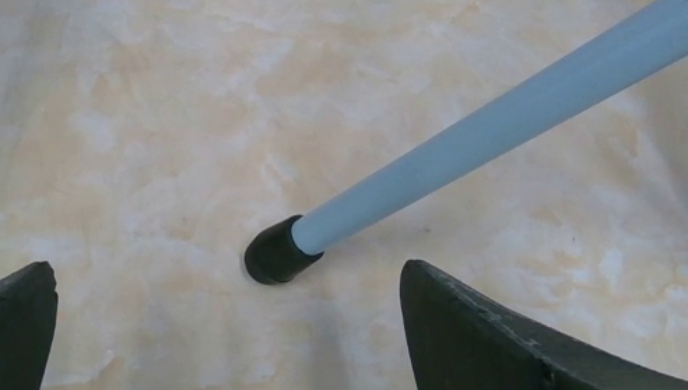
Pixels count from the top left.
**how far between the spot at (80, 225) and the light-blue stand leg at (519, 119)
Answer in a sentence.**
That's roughly 16.0 centimeters.

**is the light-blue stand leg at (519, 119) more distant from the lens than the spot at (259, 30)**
nope

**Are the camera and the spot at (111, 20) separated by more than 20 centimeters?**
yep

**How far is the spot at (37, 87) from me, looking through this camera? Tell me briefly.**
About 25.1 centimeters from the camera.

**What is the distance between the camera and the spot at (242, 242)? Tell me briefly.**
Roughly 22.5 centimeters.

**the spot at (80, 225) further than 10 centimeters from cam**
yep

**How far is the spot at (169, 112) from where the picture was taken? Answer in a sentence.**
The camera is 25.2 centimeters from the spot at (169, 112).

